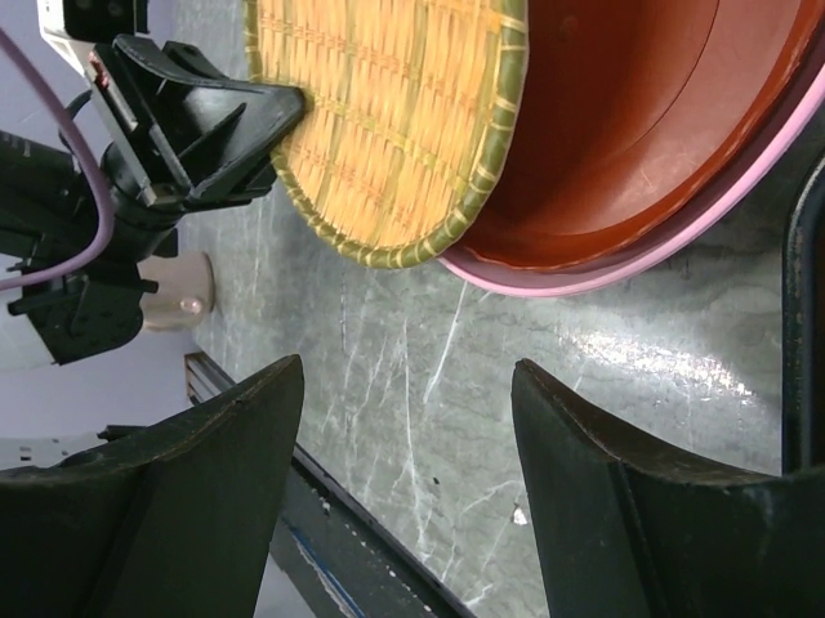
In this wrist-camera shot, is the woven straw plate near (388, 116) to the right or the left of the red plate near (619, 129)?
Left.
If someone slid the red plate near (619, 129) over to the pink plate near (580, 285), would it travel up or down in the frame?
Down.
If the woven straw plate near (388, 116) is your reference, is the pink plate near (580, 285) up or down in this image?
Down.
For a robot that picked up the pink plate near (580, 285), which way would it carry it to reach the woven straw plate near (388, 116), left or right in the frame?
Left.
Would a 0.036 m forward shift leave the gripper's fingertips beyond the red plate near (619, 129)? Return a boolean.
False
